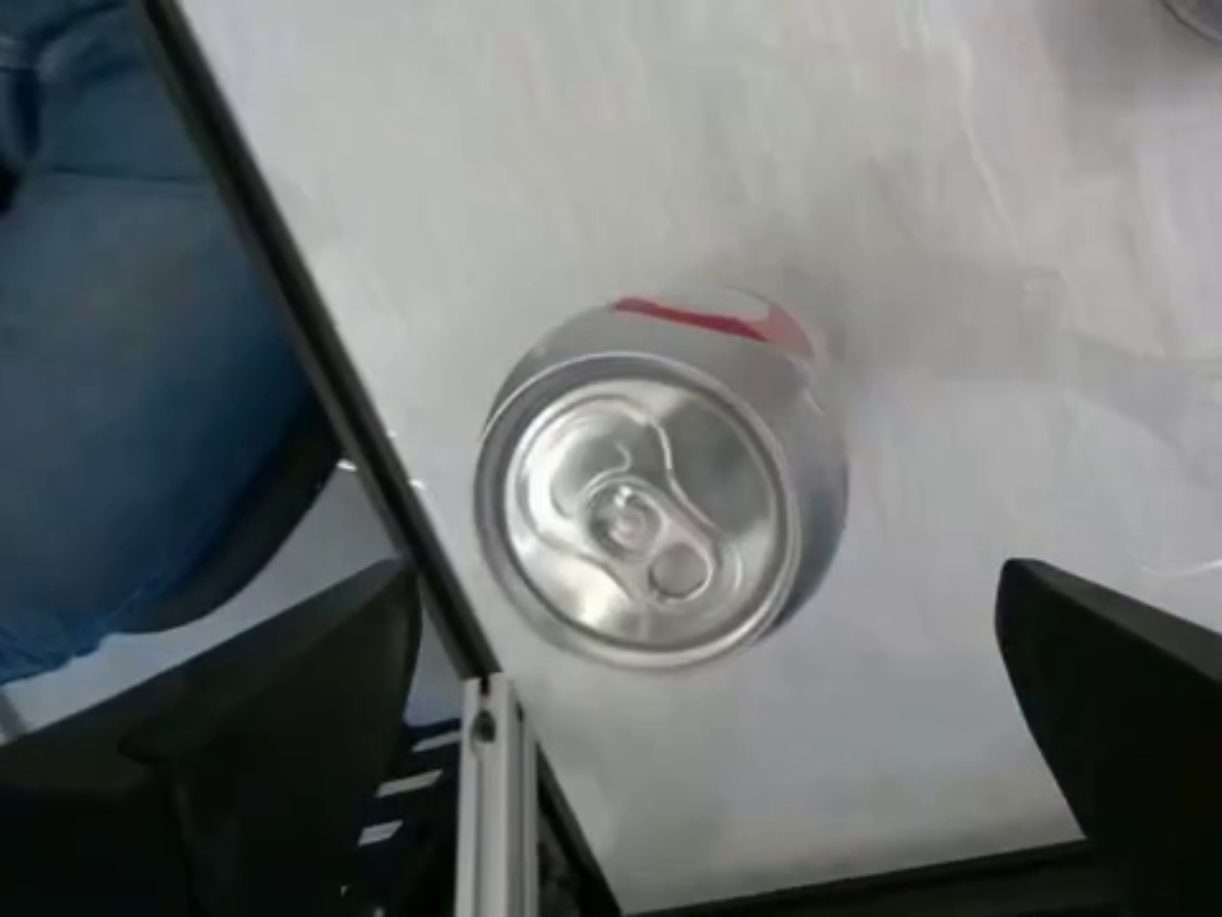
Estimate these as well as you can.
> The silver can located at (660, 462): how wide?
6.2 cm
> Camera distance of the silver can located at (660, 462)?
13.2 cm
